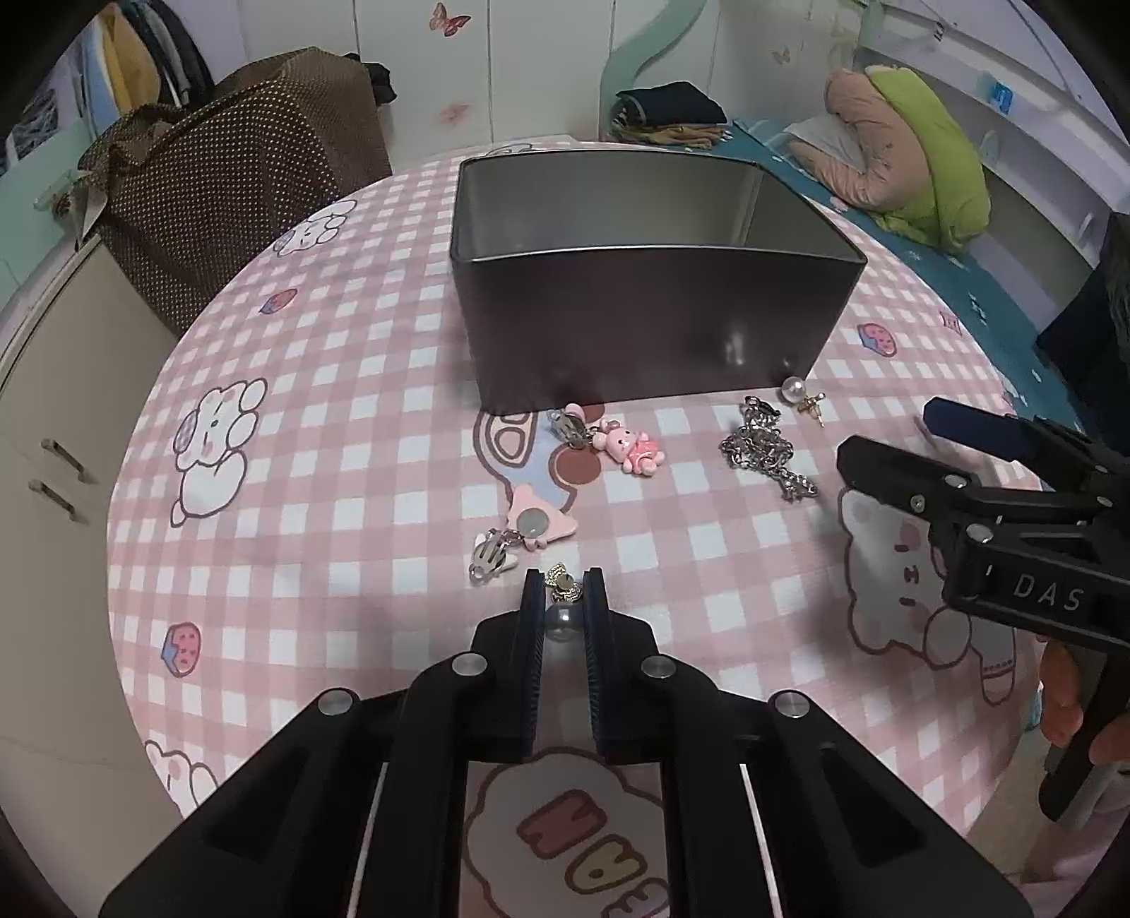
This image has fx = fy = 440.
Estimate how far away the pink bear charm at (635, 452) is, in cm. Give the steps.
Actual size ≈ 2.4 cm
Edges: (602, 426), (656, 469)
Size in pixels = √((656 − 602)² + (469 − 426)²) = 69 px
Distance from the camera = focal length × actual size / size in pixels = 440 × 2.4 / 69 = 15.3 cm
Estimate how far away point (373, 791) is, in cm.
6.2
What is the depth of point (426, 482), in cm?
14.8
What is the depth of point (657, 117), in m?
0.970
